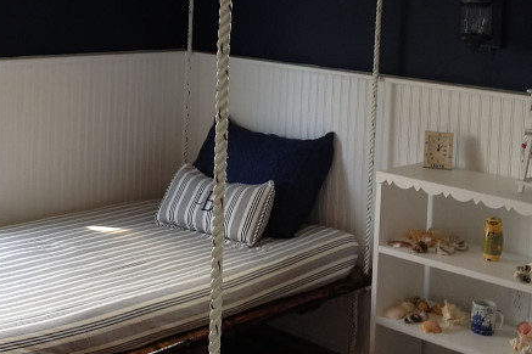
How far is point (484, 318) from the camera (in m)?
3.613
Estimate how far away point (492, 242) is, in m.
3.596
